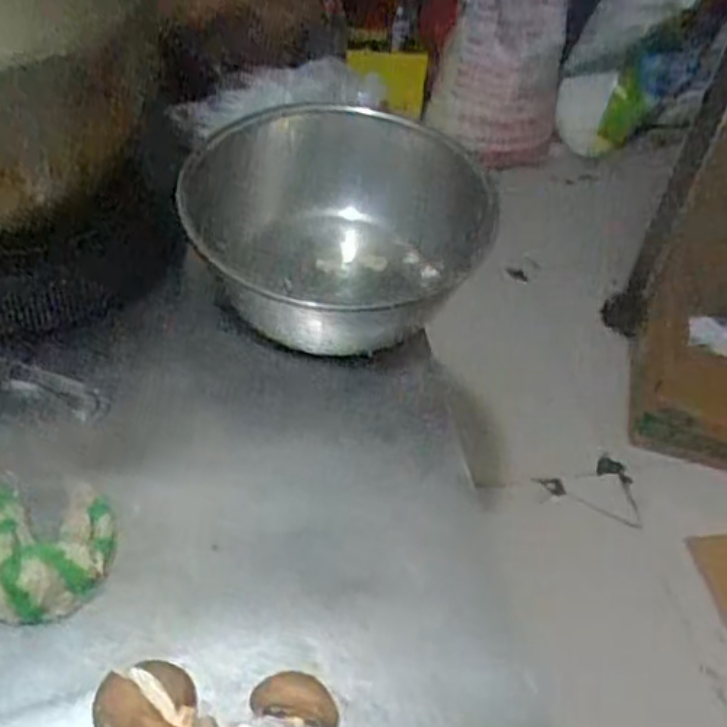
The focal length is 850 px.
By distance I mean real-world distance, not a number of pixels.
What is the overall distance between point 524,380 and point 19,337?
130.9 centimetres

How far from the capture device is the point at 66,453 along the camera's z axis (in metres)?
0.758

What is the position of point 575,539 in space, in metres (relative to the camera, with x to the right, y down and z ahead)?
(0.420, 0.348, 1.716)

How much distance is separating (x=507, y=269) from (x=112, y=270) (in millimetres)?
1438

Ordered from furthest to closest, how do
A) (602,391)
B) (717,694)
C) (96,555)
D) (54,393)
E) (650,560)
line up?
(602,391) → (650,560) → (717,694) → (54,393) → (96,555)

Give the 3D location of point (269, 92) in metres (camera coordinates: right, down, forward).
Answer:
(-0.116, -0.333, 1.037)

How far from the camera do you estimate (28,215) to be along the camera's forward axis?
708mm

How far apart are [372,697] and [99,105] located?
51.4 cm

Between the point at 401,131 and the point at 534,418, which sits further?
the point at 534,418

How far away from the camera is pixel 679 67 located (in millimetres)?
2230

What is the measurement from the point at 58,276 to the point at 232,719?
0.417 m

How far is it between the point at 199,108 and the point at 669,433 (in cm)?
119.5

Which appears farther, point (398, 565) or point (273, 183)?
point (273, 183)

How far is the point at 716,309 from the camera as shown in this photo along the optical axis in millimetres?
1906

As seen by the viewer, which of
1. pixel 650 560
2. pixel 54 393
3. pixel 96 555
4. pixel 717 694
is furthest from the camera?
pixel 650 560

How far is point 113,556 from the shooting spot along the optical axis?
2.162ft

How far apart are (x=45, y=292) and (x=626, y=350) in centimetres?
145.3

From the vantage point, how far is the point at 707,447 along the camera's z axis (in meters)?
1.764

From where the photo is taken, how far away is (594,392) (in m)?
1.897

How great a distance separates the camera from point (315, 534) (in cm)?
72.1

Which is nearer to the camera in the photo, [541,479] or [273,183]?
[273,183]

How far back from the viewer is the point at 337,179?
37.52 inches

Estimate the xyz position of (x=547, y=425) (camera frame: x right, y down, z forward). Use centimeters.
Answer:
(39.3, 13.3, 183.9)
